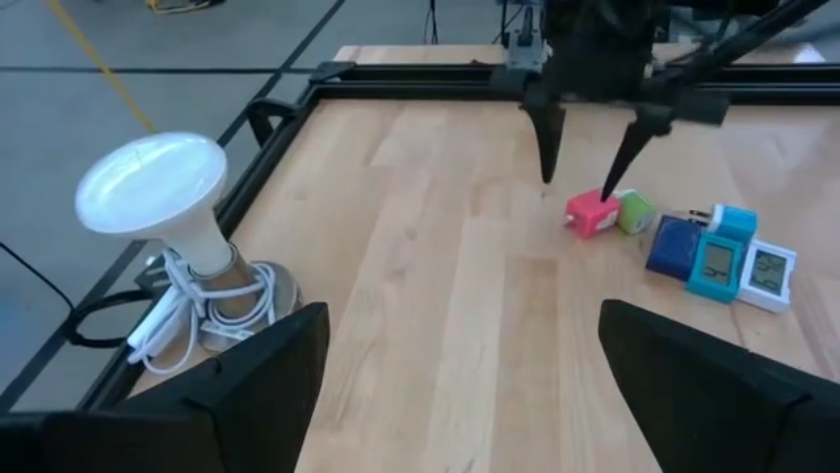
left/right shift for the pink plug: 5.8 in right
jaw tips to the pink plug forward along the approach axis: 11.4 in
